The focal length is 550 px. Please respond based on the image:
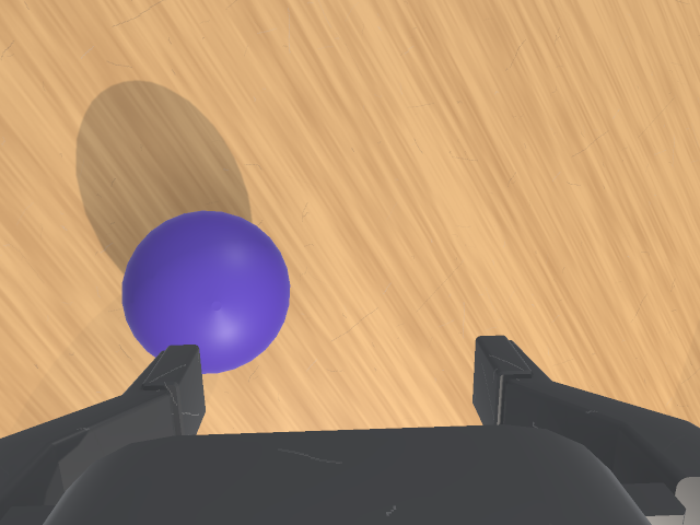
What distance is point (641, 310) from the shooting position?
346 mm

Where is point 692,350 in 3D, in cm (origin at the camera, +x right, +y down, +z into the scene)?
(22.8, 5.8, 36.4)

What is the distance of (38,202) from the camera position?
0.764ft

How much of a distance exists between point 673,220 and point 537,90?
0.422 ft

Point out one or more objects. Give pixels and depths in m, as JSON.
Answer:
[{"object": "ball", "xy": [207, 289], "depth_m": 0.194}]

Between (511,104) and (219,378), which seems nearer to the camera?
(219,378)

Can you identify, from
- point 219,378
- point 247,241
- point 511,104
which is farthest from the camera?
point 511,104

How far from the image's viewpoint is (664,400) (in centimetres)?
36.1

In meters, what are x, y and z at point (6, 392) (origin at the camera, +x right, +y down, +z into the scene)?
(-0.148, 0.056, 0.236)

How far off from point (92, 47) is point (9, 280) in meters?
0.10

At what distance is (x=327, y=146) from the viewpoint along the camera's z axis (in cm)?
27.0

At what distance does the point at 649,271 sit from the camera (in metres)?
0.34

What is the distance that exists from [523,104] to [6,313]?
27.5 cm

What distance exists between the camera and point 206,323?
7.69 inches

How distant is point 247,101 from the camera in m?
0.26

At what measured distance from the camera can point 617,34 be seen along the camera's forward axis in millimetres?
319

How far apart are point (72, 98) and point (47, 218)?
0.170 feet

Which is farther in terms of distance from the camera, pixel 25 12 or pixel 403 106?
pixel 403 106
